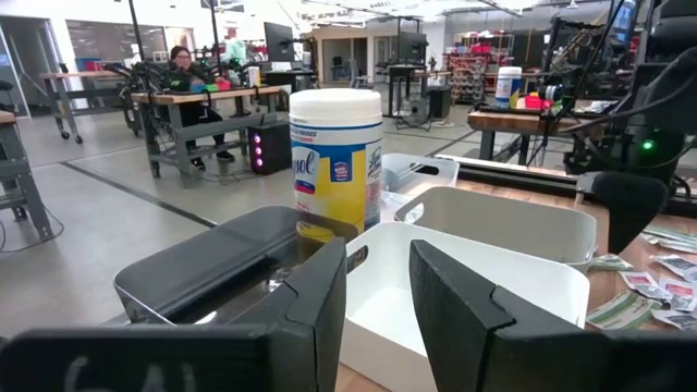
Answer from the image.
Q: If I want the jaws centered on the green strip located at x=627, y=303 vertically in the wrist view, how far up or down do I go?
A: 17.5 centimetres down
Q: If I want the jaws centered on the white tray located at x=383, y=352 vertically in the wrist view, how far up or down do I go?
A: 14.2 centimetres down
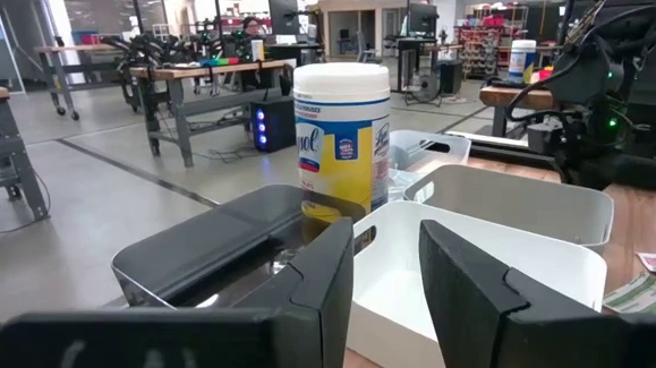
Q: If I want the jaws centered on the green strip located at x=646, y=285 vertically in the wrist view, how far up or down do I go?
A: 17.5 centimetres down
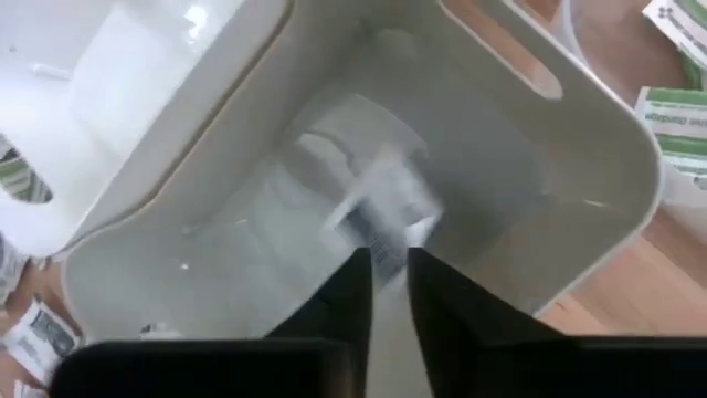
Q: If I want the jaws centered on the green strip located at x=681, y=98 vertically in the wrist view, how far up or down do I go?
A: 4.2 centimetres up
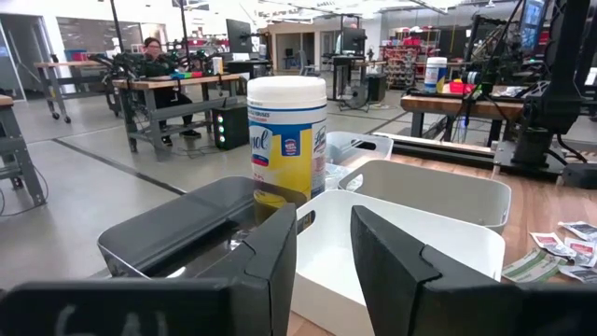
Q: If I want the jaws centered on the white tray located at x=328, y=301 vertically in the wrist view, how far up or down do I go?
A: 14.0 centimetres down
